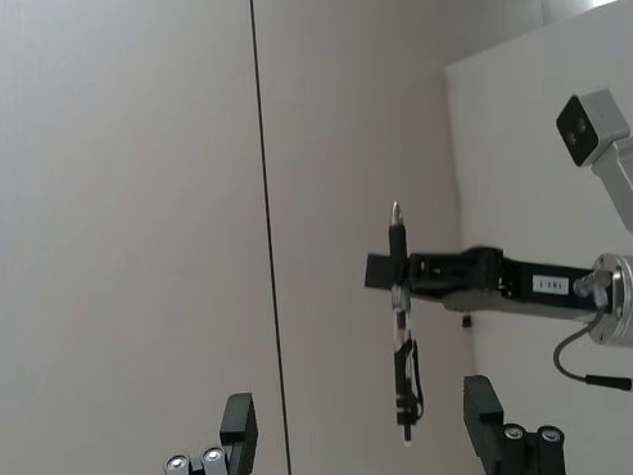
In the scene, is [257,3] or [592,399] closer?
[257,3]

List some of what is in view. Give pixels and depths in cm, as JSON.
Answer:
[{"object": "black pen", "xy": [405, 358], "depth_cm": 30.6}]

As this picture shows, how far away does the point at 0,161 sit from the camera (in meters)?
0.376

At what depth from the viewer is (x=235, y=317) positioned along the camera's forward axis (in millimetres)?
506

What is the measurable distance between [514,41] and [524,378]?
0.525 meters

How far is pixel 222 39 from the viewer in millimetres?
540

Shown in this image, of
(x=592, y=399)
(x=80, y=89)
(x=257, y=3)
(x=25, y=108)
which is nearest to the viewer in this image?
(x=25, y=108)

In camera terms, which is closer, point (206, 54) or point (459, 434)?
point (206, 54)

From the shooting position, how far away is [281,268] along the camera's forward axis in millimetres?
558

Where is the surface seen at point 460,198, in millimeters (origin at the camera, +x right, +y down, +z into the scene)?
(242, -66, 840)

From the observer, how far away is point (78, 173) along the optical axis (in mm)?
415

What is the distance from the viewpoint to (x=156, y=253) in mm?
455

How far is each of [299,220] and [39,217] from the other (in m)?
0.274

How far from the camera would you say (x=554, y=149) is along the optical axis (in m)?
0.731

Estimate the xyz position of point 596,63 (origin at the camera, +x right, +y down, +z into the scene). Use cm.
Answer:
(39.6, -24.6, 69.2)

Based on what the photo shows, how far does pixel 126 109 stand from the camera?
45.2cm

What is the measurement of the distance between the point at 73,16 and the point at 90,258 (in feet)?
0.670

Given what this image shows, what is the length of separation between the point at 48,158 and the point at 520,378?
2.292ft
